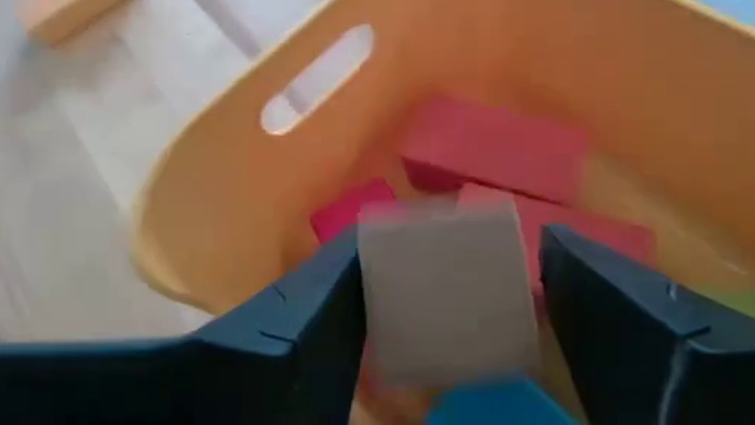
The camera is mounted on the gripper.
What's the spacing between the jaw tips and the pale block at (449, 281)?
approx. 2.3 centimetres
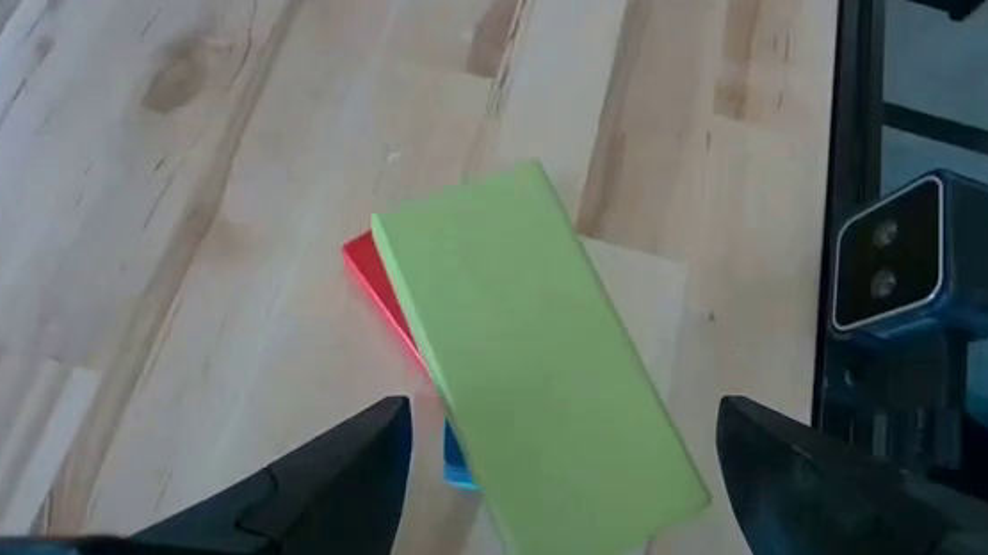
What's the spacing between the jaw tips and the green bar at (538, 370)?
approx. 2.9 centimetres
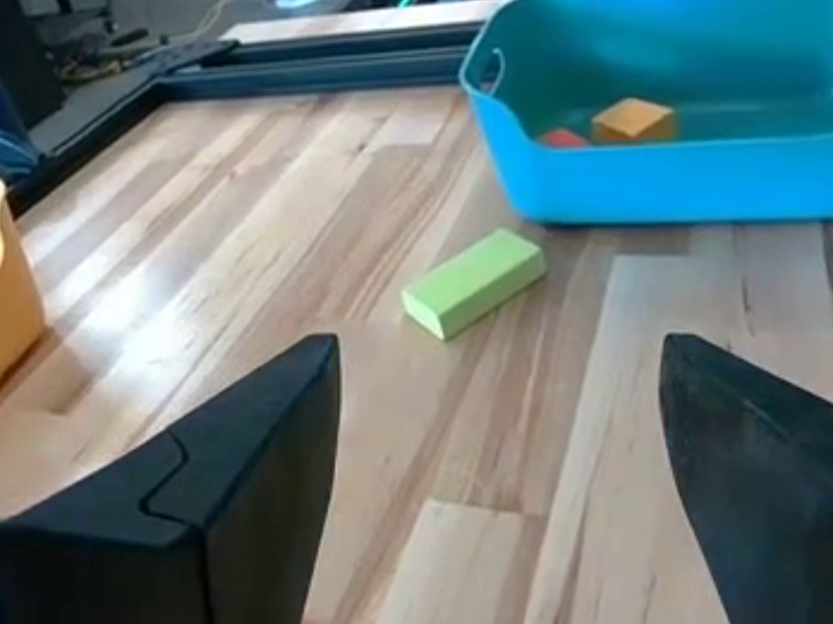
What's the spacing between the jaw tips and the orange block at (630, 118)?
approx. 31.6 centimetres
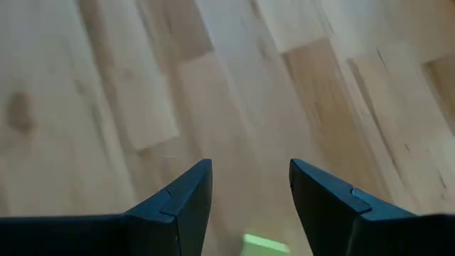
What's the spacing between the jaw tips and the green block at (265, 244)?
approx. 6.8 centimetres
